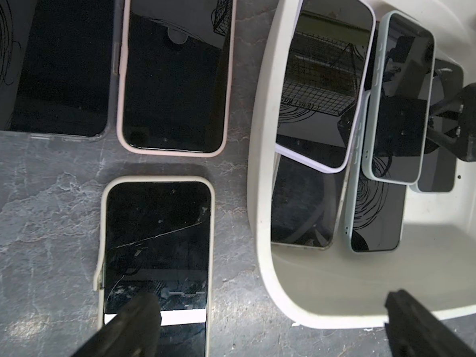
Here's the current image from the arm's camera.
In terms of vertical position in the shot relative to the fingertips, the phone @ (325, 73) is further up.
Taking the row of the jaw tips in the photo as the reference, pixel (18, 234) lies above it.
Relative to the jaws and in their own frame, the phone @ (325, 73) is 1.8 in right, 1.6 in up and 6.3 in forward.
